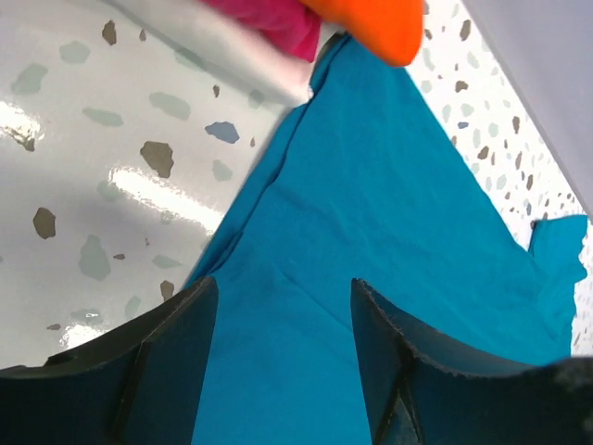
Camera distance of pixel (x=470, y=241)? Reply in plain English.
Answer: From the lens, pixel (x=470, y=241) is about 0.359 meters away.
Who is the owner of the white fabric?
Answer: The photo does not reveal who owns it.
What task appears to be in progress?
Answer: Handling or folding fabric items, possibly clothing.
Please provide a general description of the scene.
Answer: A teal piece of fabric lies spread out on a pale surface with a speckled, terrazzo-like pattern. Folded or bunched fabrics in white, magenta and orange appear at the top of the view. Two dark gripper fingers extend into the picture from the bottom edge.
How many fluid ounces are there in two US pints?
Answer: 32 US fluid ounces.
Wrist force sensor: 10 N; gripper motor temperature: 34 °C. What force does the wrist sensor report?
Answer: 10 N.
